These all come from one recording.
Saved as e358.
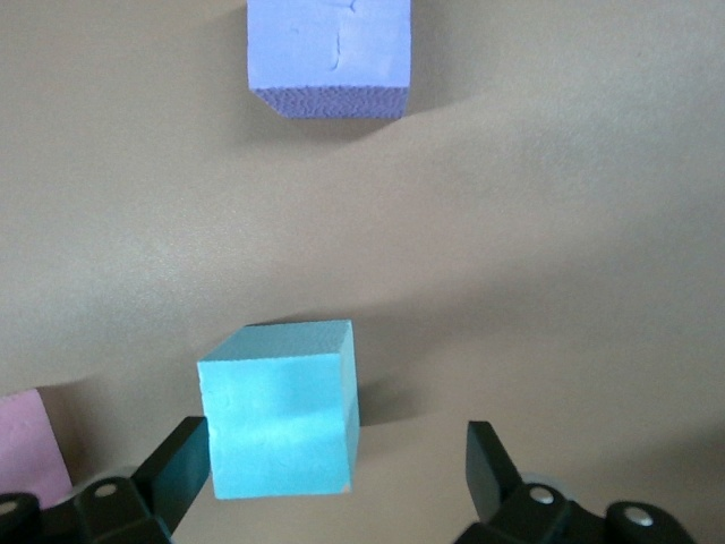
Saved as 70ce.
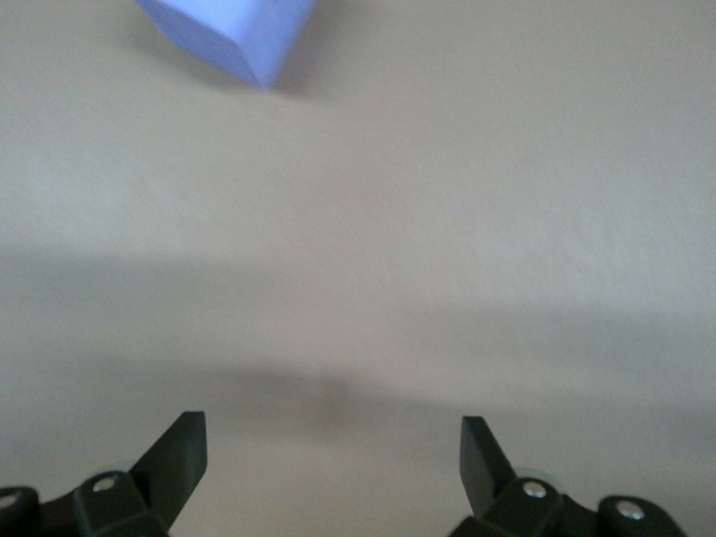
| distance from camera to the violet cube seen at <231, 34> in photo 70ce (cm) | 18.4 |
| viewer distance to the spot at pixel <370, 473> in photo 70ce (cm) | 25.1 |
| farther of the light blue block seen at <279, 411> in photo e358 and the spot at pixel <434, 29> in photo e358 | spot at pixel <434, 29> in photo e358 |
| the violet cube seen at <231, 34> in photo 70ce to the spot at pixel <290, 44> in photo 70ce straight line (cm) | 5.9 |
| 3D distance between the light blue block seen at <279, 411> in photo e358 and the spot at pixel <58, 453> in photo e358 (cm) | 16.1 |
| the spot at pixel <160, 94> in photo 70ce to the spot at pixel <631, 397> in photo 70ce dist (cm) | 32.3 |
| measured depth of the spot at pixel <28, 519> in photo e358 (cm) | 9.7 |
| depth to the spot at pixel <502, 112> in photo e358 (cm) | 21.0 |
